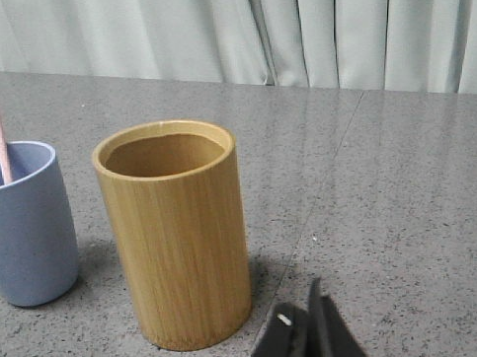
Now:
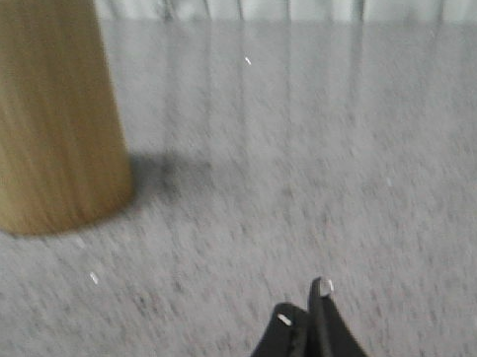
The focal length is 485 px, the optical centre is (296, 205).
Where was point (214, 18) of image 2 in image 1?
[313, 87]
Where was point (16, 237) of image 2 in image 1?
[162, 351]
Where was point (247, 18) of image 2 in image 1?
[344, 87]
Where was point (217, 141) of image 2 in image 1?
[321, 248]
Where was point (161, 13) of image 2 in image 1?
[265, 81]
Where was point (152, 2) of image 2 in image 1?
[258, 70]
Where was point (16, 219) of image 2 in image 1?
[162, 336]
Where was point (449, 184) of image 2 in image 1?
out of view
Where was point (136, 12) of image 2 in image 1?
[243, 79]
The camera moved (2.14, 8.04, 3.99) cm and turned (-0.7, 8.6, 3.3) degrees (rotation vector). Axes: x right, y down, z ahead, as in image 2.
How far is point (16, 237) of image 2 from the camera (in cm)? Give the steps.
Match in image 1: (162, 351)
Lens distortion: small
With the camera's turn undone = (162, 351) rotated by (0.7, -8.6, -3.3) degrees = (89, 362)
Shift in y = 362 - 237 = 125 px
Pixels from centre = 362 - 205 = 157 px
Depth = (focal length × move down - pixels from centre × move ahead) / shift = (485 × 8.04 - 157 × 3.99) / 125 = (3899.4 - 626.43) / 125 = 3272.97 / 125 = 26.2 cm
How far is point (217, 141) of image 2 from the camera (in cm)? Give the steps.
Match in image 1: (321, 248)
Lens distortion: small
With the camera's turn undone = (321, 248) rotated by (0.7, -8.6, -3.3) degrees = (250, 243)
Shift in y = 243 - 141 = 102 px
Pixels from centre = 243 - 205 = 38 px
Depth = (focal length × move down - pixels from centre × move ahead) / shift = (485 × 8.04 - 38 × 3.99) / 102 = (3899.4 - 151.62) / 102 = 3747.78 / 102 = 36.7 cm
